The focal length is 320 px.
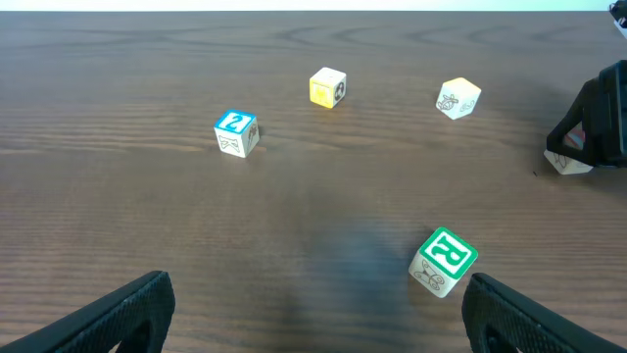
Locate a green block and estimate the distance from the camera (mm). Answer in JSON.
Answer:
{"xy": [443, 260], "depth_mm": 203}

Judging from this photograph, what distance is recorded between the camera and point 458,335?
0.664 feet

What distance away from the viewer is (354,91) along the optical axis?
38.3 centimetres

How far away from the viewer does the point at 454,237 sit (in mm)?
214

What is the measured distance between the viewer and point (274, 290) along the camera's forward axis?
0.722ft

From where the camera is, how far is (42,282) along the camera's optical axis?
0.726 feet

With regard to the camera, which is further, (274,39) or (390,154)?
(274,39)

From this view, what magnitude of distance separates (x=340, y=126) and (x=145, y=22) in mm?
398

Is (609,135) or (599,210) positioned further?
(599,210)

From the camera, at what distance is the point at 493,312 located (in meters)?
0.080

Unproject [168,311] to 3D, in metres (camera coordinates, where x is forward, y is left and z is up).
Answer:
(0.094, 0.044, -0.040)

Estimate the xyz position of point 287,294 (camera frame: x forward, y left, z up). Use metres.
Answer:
(0.218, 0.020, -0.081)

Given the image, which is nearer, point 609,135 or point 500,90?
point 609,135

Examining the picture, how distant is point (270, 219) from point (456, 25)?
0.460 meters

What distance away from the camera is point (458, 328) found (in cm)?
20.5

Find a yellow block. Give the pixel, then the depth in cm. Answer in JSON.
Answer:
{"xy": [325, 90], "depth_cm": 34.4}

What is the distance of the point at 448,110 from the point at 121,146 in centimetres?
34.3

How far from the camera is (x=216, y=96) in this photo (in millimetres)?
374

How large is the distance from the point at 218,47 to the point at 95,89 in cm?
16.7
